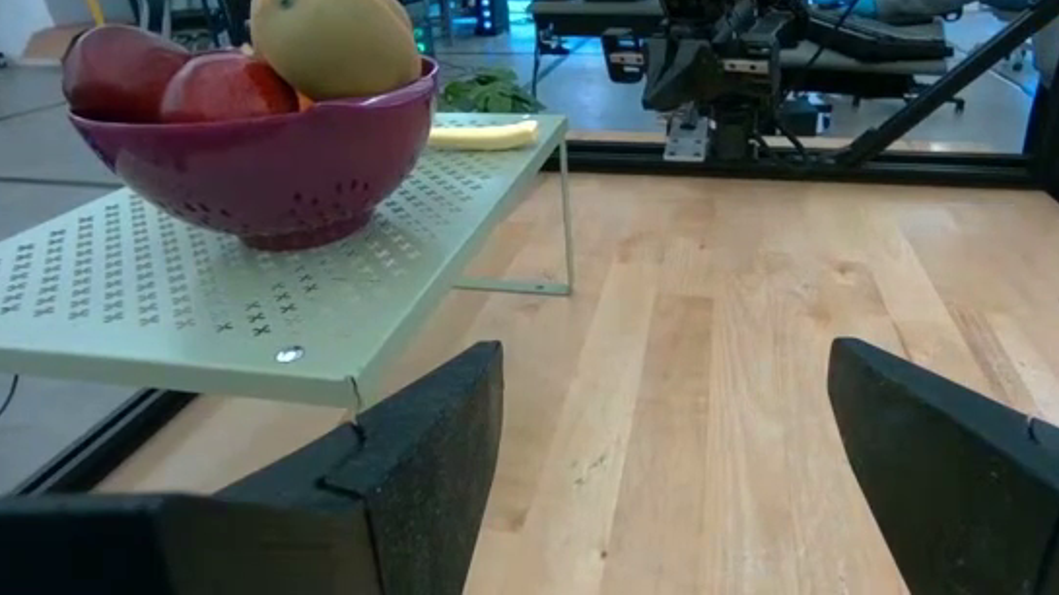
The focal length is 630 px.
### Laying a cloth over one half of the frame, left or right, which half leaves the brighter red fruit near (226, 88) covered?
left

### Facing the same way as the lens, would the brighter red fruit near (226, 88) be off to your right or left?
left

